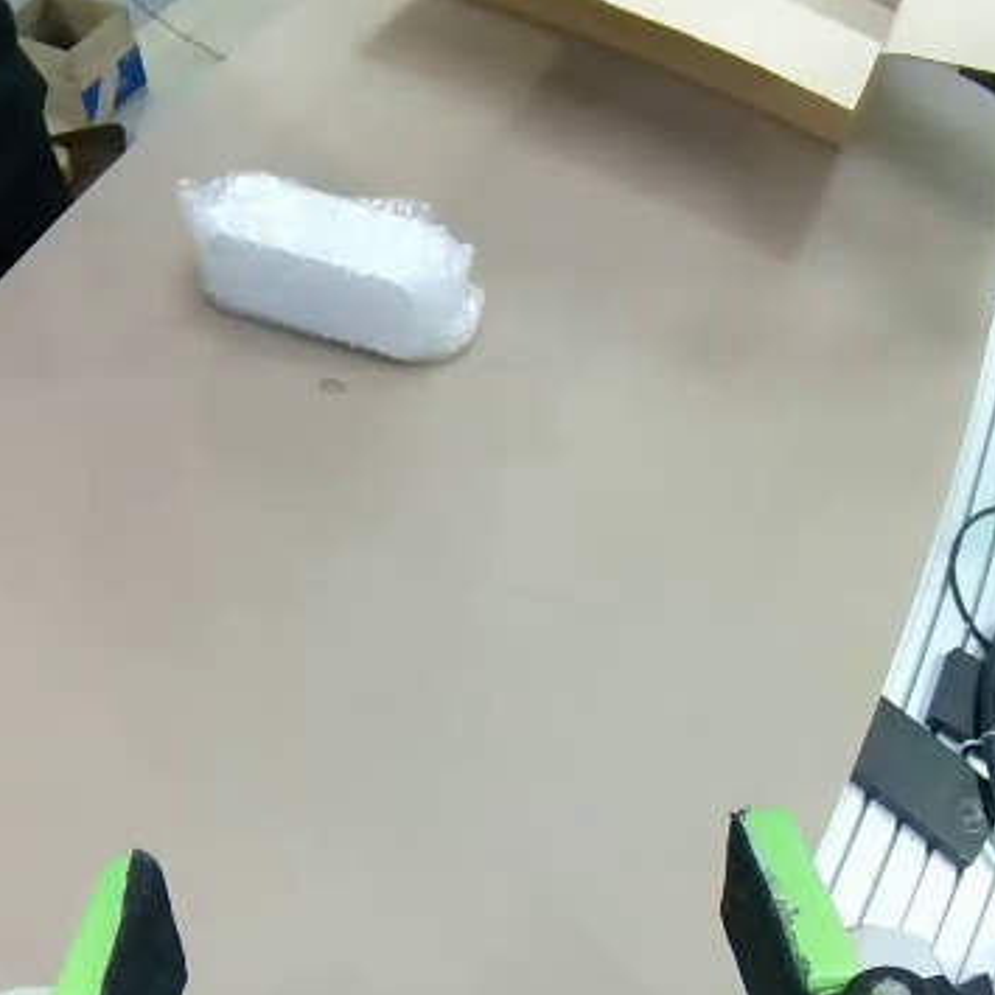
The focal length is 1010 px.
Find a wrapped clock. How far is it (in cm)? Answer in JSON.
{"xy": [334, 267], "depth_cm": 52.8}
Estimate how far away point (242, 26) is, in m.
2.121
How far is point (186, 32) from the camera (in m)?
2.116
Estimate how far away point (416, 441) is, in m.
0.570
